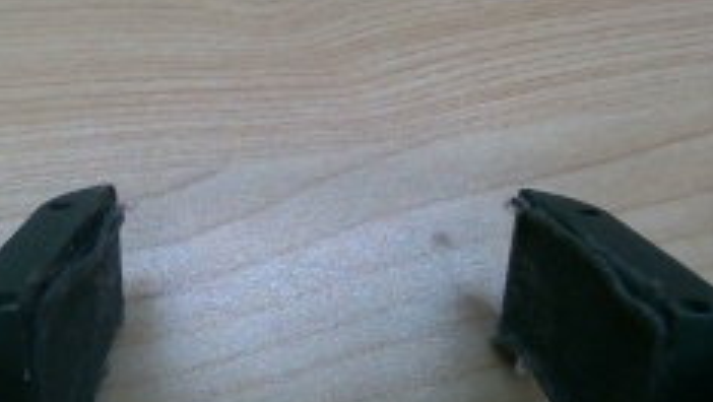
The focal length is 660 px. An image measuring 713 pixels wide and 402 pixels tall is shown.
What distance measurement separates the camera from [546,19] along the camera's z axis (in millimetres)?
147

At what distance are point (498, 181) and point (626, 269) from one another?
0.166 feet

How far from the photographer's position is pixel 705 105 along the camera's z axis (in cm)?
14.0

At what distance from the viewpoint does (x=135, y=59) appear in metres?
0.13

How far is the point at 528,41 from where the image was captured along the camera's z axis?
0.471 ft

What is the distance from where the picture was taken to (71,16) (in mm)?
131

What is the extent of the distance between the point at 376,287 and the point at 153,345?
0.122 ft

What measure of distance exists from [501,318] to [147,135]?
0.226 feet

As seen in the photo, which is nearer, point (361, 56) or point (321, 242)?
point (321, 242)

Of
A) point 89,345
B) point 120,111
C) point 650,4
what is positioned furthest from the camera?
point 650,4

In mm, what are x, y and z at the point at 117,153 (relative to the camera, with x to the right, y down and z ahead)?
(-44, -9, 116)

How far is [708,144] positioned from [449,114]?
49 mm

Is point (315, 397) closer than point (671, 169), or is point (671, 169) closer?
point (315, 397)

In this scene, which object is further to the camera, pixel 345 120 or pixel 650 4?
pixel 650 4

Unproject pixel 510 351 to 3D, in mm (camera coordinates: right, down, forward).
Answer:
(23, 24, 109)

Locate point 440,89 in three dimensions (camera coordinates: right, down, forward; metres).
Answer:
(0.016, -0.022, 0.134)

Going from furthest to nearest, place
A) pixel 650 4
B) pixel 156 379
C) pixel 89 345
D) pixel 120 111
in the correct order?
pixel 650 4 → pixel 120 111 → pixel 156 379 → pixel 89 345

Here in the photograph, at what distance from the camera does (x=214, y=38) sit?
13.3cm

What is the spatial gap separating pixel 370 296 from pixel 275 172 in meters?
0.03

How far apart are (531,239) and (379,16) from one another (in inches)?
2.75

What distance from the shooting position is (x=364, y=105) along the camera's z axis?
0.13 metres

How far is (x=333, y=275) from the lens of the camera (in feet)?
0.36

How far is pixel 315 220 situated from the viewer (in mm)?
115
